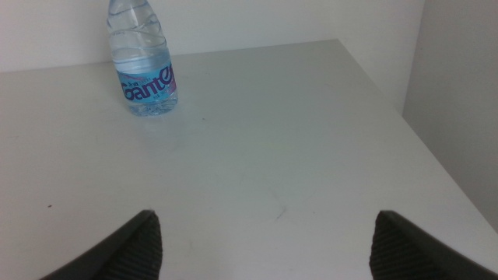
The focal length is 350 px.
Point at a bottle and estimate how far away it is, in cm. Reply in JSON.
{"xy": [137, 40], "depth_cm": 40.5}
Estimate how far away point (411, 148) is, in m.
0.372
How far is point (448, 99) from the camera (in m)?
0.602
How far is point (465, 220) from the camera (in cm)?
28.7
